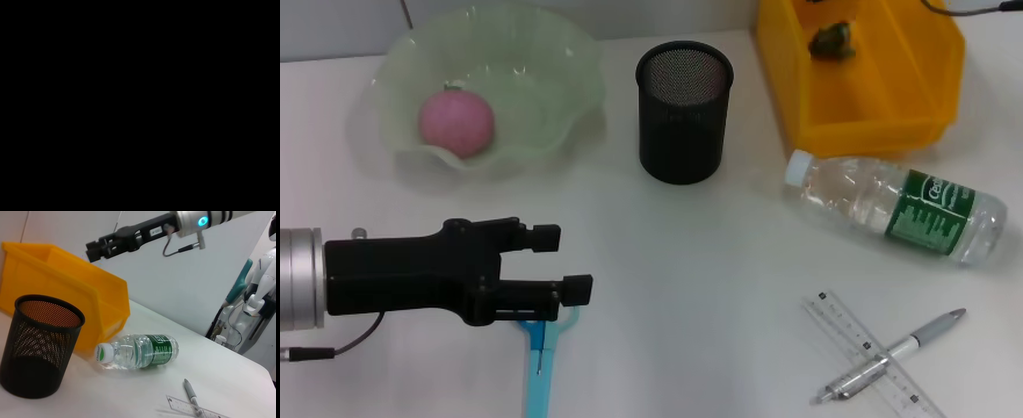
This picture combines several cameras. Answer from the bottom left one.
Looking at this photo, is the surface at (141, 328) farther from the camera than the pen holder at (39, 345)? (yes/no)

yes

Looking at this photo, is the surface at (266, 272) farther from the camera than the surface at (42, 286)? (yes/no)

yes

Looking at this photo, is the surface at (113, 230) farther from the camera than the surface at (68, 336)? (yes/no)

yes

